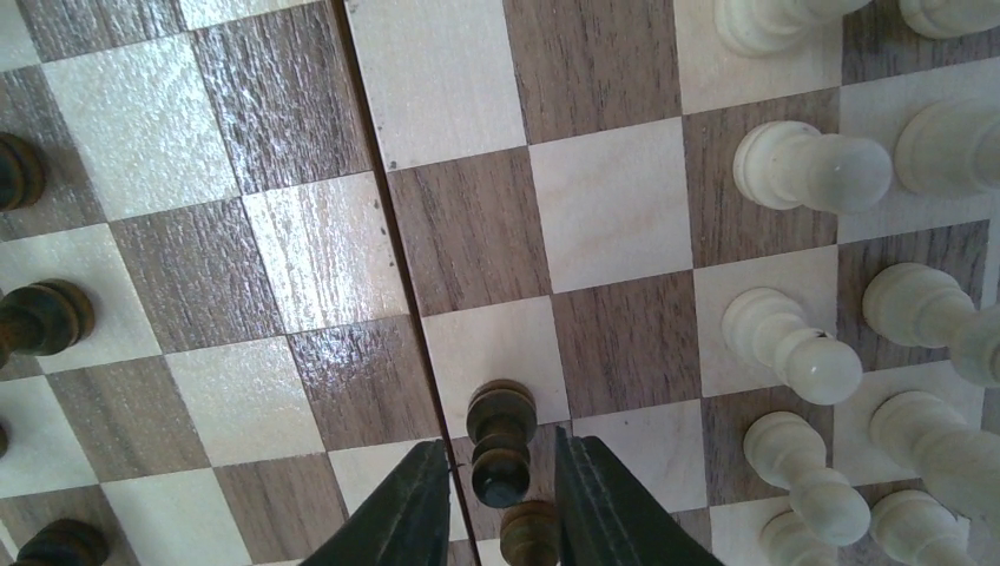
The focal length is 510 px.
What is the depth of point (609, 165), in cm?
9.9
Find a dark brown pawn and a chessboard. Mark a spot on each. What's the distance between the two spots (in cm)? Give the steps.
Dark brown pawn: pixel (46, 309), depth ≈ 10.2 cm
Chessboard: pixel (394, 203), depth ≈ 10.1 cm
Offset in the image plane ≈ 7.5 cm
Depth offset = 10.2 - 10.1 = 0.1 cm
Straight-line distance = sqrt(offset in the image plane^2 + depth offset^2) = sqrt(7.5^2 + 0.1^2) = 7.5 cm
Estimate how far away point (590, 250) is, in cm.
10.4
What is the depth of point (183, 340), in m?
0.11
